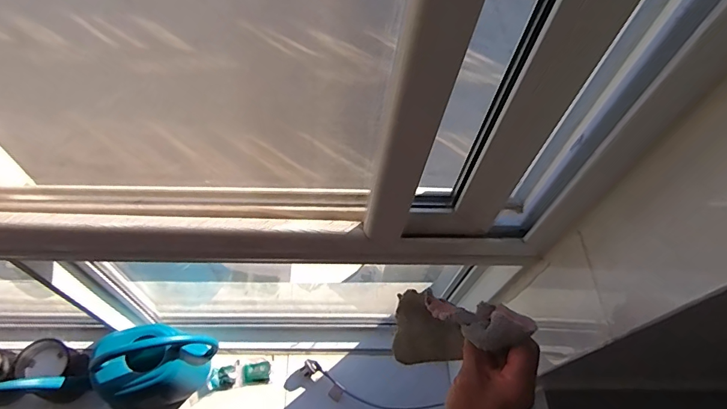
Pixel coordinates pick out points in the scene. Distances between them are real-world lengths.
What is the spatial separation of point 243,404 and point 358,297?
35.2 cm

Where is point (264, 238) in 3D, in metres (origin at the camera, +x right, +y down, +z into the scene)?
(-0.116, 0.040, 0.494)

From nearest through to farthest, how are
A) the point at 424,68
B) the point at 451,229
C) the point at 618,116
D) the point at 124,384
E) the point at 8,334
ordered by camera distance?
the point at 424,68 < the point at 618,116 < the point at 451,229 < the point at 124,384 < the point at 8,334

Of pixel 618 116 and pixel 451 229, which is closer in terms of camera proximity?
pixel 618 116

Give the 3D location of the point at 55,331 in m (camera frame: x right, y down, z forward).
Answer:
(-0.708, 0.292, 0.944)

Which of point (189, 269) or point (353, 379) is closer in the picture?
point (353, 379)

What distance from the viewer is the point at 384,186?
398 mm

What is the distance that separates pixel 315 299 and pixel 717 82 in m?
0.859

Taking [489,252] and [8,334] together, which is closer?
[489,252]

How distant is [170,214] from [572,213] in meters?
0.453

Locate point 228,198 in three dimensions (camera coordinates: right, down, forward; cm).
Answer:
(-15.9, -0.7, 49.2)

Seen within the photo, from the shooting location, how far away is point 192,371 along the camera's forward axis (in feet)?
2.679

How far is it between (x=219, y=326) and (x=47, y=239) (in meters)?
0.535

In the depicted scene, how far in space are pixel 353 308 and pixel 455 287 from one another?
1.071ft

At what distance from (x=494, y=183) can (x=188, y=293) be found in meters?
0.850

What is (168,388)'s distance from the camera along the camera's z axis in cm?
78.0

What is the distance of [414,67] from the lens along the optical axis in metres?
0.287

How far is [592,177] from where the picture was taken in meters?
0.424

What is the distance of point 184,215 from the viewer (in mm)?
480

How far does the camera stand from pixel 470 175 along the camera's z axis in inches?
17.74

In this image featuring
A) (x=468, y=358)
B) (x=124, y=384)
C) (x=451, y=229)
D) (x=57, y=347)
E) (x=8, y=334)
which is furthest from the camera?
(x=8, y=334)

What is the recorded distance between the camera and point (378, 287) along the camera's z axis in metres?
1.093

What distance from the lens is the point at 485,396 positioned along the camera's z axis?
1.356ft
